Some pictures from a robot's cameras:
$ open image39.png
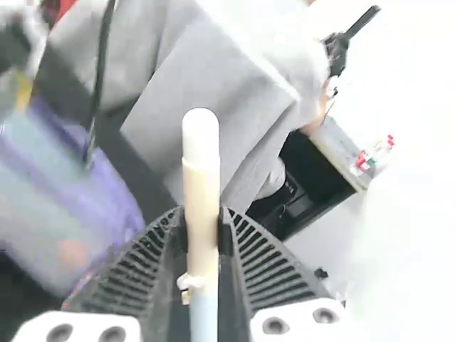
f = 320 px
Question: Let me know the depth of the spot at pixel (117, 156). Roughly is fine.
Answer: 0.53 m

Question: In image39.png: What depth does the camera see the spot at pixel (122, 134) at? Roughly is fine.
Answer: 0.58 m

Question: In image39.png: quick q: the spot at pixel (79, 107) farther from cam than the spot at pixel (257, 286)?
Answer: yep

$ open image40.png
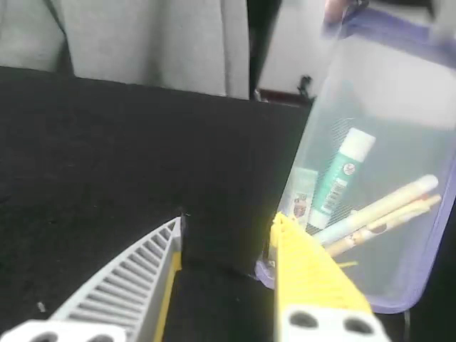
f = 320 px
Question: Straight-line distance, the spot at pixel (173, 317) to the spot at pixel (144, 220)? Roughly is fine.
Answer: 0.10 m

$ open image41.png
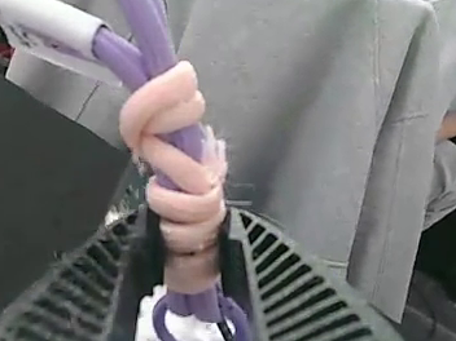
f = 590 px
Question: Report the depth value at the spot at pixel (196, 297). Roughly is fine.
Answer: 0.13 m

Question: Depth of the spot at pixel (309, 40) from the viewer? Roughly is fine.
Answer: 0.56 m

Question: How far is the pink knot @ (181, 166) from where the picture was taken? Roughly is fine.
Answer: 0.12 m

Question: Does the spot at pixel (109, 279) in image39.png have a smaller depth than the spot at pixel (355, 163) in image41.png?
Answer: yep

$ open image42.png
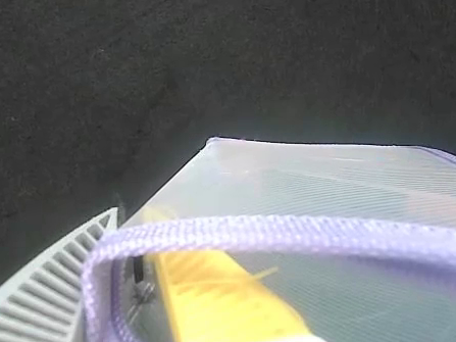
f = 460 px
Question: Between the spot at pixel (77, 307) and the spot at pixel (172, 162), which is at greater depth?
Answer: the spot at pixel (172, 162)

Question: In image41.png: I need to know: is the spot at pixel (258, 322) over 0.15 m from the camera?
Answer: nope

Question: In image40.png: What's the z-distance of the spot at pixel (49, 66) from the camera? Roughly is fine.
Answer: 0.54 m

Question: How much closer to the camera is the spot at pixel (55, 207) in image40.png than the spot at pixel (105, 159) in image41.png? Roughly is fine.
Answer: 0.27 m

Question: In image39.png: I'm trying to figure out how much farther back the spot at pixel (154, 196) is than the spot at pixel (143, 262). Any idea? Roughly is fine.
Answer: 0.43 m

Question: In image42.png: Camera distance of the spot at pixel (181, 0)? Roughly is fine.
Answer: 0.27 m

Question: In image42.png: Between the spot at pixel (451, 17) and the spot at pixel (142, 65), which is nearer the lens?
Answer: the spot at pixel (142, 65)

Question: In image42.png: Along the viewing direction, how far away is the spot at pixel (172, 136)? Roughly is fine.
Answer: 0.26 m

